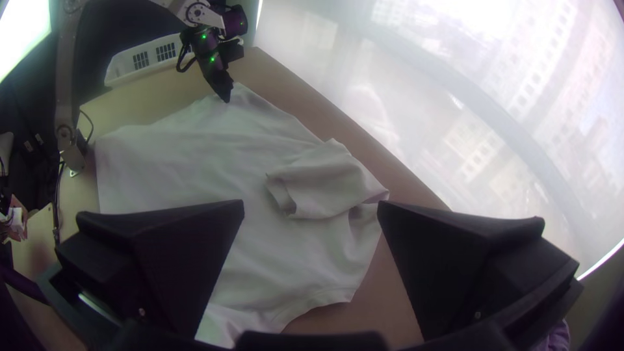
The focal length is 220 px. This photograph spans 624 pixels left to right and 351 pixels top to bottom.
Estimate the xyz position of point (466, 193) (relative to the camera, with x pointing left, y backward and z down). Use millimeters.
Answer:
(-491, -582, 142)

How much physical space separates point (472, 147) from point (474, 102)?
0.14 metres

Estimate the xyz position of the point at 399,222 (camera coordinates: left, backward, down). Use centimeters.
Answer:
(-3.7, -8.7, 3.1)

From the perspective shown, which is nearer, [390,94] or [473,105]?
[473,105]

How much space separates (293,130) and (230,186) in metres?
0.20

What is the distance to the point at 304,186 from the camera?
37.1 cm

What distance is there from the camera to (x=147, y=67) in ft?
1.79

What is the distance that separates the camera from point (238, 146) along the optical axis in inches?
17.03

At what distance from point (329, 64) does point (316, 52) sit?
94 millimetres

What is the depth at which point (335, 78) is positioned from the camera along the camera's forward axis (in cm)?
86.9

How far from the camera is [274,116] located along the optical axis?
524 millimetres

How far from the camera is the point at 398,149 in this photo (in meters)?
0.75

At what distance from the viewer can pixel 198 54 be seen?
0.39m

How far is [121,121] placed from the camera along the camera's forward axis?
0.41 meters

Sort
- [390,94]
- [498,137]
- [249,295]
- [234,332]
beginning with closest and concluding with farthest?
[234,332]
[249,295]
[498,137]
[390,94]

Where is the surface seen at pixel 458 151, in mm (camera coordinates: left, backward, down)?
(-447, -581, 8)

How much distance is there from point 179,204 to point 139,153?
17.0cm

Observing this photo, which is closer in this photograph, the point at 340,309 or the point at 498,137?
the point at 340,309

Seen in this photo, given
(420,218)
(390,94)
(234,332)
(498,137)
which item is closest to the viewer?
(420,218)

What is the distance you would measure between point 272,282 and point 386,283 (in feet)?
0.60

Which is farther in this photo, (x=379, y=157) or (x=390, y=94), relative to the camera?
(x=390, y=94)

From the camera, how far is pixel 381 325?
0.25 metres
